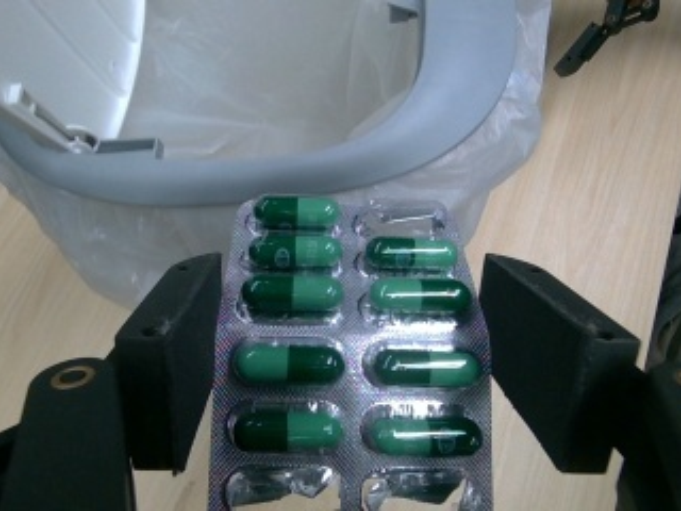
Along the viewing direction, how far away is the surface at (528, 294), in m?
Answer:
0.085 m.
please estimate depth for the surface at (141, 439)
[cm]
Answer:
6.7 cm.
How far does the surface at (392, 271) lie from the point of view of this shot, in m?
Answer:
0.092 m.
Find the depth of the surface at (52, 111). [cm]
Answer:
15.0 cm.
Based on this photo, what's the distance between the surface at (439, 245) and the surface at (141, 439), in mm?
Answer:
63 mm.
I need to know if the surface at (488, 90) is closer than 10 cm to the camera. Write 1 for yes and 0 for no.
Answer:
0
